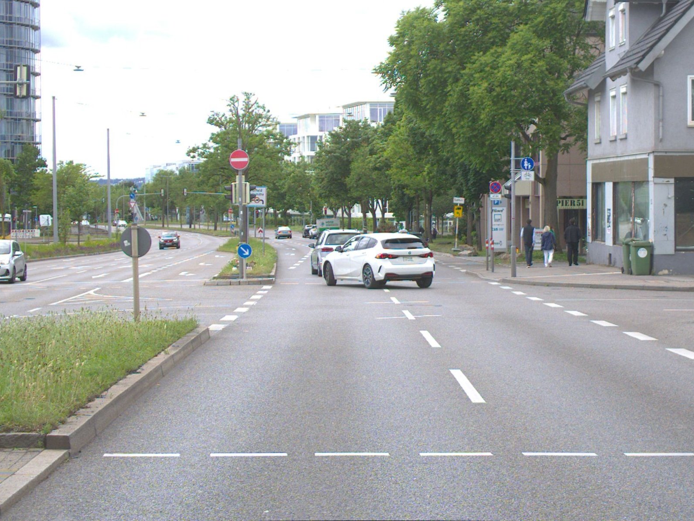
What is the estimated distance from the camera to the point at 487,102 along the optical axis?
58.8 m

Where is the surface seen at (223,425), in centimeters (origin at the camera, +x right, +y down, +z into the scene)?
(-96, 128, 1161)

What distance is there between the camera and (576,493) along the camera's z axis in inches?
345

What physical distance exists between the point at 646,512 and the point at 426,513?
1230 millimetres

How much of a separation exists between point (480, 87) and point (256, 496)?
52.6 m

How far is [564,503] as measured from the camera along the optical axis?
833cm

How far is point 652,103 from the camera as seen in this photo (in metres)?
45.8

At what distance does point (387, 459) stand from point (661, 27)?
3900 cm

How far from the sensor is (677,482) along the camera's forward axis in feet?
29.9

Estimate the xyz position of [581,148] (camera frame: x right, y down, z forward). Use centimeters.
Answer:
(960, -453, 6059)

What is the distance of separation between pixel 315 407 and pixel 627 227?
3855 cm

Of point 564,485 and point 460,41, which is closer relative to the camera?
point 564,485

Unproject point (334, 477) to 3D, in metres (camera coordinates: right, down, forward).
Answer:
(-0.08, 1.34, 9.28)

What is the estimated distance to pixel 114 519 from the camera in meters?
7.92

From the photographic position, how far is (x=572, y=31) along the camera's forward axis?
59213mm

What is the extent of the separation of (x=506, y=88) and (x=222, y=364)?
45.2 m

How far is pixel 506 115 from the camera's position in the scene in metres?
59.2

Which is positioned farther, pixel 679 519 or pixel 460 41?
pixel 460 41

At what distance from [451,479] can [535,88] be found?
49.6m

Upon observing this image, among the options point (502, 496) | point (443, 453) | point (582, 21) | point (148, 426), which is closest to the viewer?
point (502, 496)

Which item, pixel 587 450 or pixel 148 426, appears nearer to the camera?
pixel 587 450

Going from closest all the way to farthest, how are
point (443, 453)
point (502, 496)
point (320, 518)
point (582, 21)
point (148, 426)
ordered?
point (320, 518), point (502, 496), point (443, 453), point (148, 426), point (582, 21)

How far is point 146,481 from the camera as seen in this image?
30.0ft
